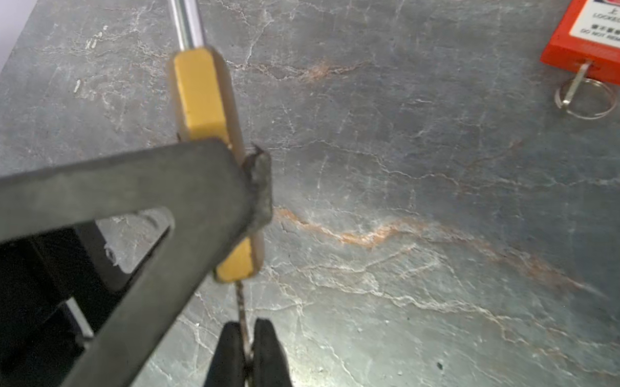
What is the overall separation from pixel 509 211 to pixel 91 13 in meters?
0.425

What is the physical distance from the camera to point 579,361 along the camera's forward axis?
0.197 metres

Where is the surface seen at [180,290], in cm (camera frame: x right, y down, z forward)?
(-2.4, 1.6, 6.1)

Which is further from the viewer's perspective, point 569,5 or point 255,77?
point 255,77

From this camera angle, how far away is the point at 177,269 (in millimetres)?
61

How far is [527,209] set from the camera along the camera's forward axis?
8.19 inches

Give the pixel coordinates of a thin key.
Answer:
(241, 305)

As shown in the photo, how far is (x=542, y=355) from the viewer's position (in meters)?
0.201

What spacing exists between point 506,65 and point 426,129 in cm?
5.4

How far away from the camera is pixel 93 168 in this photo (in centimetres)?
5.5

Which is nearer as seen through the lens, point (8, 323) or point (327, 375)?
point (8, 323)

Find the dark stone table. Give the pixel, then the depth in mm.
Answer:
(440, 221), 218 mm

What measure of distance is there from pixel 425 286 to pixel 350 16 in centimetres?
17.3

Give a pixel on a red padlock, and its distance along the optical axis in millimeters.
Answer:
(615, 24), 187 millimeters

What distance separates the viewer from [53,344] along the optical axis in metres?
0.104

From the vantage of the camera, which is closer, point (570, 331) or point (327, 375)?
point (570, 331)

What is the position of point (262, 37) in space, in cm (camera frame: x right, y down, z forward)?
(-3.8, -11.9, 26.6)

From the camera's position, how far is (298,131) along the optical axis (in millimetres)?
248

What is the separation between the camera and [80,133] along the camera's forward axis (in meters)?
0.317

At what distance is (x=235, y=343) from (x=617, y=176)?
205 mm
